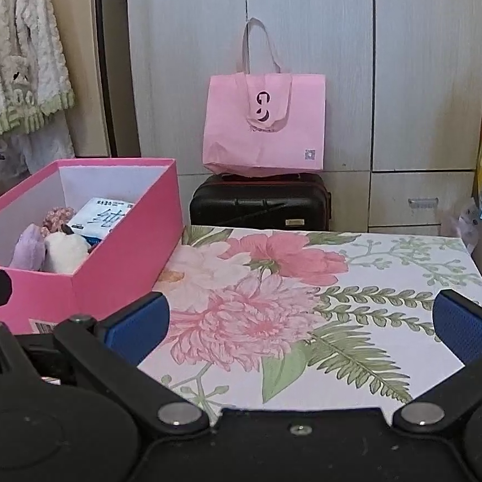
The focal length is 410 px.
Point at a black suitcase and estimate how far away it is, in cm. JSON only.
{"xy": [230, 201], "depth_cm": 102.0}
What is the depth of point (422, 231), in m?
1.310
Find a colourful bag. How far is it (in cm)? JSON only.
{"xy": [264, 123], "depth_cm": 103.6}
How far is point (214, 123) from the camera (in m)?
1.043
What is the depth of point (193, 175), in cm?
121.6
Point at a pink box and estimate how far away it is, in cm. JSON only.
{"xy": [123, 268], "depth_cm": 37.1}
